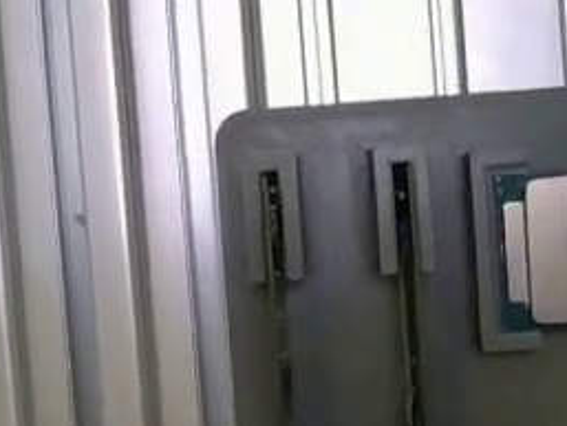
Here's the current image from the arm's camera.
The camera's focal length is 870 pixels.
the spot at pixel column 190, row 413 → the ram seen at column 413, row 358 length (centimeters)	7.3
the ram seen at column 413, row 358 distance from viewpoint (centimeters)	24.8
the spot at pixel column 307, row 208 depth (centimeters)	26.0
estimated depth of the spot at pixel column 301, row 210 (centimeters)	26.0
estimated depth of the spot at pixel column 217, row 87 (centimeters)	27.0
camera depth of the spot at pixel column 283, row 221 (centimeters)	23.7
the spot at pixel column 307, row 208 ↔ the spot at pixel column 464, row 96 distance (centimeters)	5.7
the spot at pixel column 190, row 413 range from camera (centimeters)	27.0
